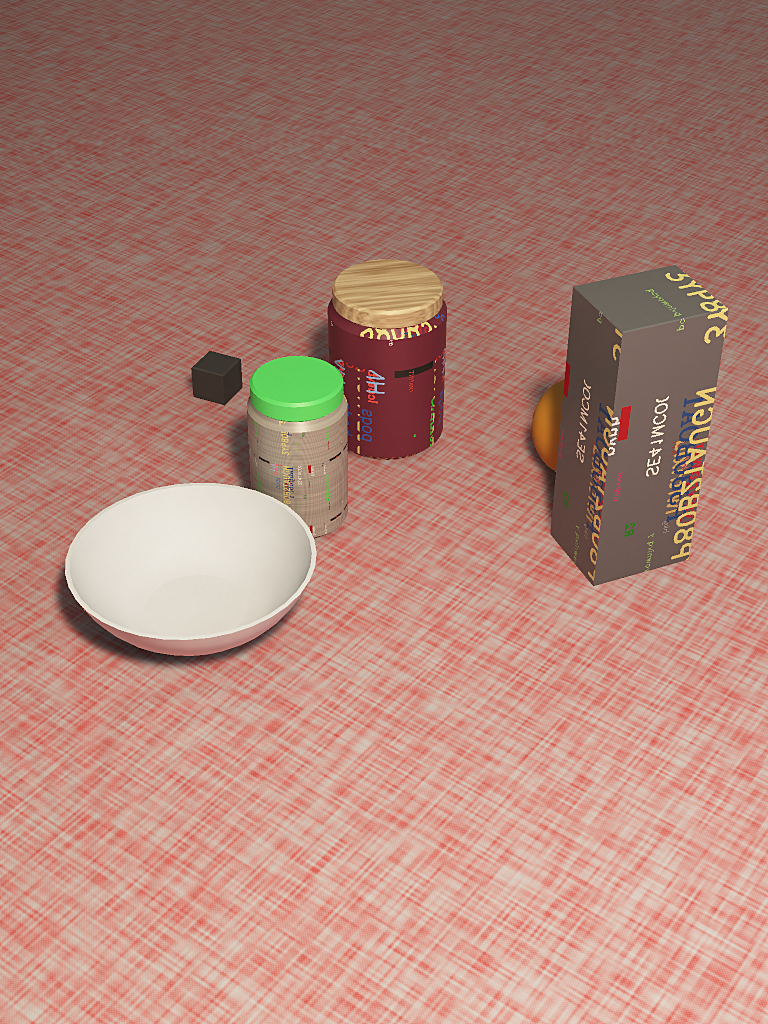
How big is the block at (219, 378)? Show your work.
Real size ≈ 4.1 cm
Edge pixels: (191, 371), (241, 384)
Size in the image = √((241 − 191)² + (384 − 371)²) = 52 px
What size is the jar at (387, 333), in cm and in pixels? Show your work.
Real size ≈ 14.6 cm
Edge pixels: (387, 259), (387, 459)
Size in the image = 459 − 259 = 200 px
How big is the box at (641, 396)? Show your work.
Real size ≈ 20.8 cm
Edge pixels: (625, 576), (653, 269)
Size in the image = √((653 − 625)² + (576 − 269)²) = 308 px
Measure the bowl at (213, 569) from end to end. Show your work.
Real size ≈ 15.7 cm
Edge pixels: (65, 569), (313, 569)
Size in the image = 313 − 65 = 248 px
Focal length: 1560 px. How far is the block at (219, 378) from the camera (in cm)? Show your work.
Distance from the camera = focal length × real size / size in the image = 1560 × 4.1 / 52 = 123.0 cm
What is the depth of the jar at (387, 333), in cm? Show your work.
Distance from the camera = focal length × real size / size in the image = 1560 × 14.6 / 200 = 113.9 cm
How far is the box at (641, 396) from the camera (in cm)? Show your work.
Distance from the camera = focal length × real size / size in the image = 1560 × 20.8 / 308 = 105.4 cm
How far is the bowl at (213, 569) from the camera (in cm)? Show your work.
Distance from the camera = focal length × real size / size in the image = 1560 × 15.7 / 248 = 98.8 cm
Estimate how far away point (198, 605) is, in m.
1.027
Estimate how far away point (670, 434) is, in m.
0.997
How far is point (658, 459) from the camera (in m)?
1.006
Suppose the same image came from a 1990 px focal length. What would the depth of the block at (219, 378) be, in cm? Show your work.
Distance from the camera = focal length × real size / size in the image = 1990 × 4.1 / 52 = 156.9 cm
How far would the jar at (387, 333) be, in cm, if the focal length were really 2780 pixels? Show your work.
Distance from the camera = focal length × real size / size in the image = 2780 × 14.6 / 200 = 202.9 cm
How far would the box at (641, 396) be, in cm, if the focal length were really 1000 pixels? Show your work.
Distance from the camera = focal length × real size / size in the image = 1000 × 20.8 / 308 = 67.5 cm
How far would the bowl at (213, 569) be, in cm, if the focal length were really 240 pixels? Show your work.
Distance from the camera = focal length × real size / size in the image = 240 × 15.7 / 248 = 15.2 cm
